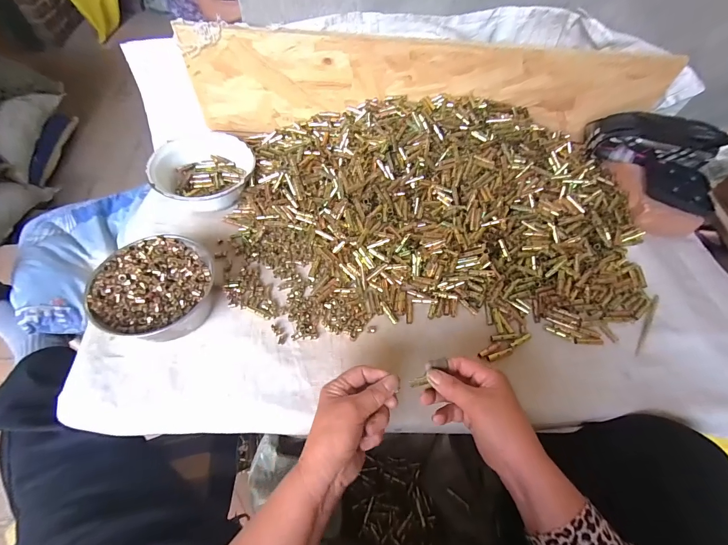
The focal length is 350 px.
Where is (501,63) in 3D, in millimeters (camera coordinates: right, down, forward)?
(240, -367, 605)

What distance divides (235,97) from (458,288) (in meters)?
0.549

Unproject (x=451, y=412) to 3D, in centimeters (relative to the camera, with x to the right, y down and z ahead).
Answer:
(9.8, 15.6, 38.5)

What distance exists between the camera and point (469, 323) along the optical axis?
0.527 metres

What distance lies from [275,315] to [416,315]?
214mm

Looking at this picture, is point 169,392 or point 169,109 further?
point 169,109

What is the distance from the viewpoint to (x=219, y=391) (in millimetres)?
446

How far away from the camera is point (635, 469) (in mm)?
453

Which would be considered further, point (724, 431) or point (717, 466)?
point (724, 431)

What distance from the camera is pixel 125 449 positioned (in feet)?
1.511

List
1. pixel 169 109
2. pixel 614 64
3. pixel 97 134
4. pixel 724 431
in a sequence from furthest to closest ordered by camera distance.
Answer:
pixel 97 134, pixel 169 109, pixel 614 64, pixel 724 431

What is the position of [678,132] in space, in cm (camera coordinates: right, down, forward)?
(52.1, -23.3, 57.2)

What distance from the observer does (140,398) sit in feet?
1.467

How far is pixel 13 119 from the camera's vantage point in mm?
1303

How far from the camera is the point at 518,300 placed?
54.7cm

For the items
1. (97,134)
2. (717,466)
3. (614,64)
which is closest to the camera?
(717,466)

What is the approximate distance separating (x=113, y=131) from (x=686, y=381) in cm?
222.3

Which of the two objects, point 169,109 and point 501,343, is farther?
point 169,109

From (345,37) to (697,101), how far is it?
701 mm

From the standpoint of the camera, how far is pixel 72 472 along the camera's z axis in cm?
42.5

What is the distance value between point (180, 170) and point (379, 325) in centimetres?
47.8

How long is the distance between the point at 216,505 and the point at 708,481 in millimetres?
653

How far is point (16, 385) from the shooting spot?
54.4cm
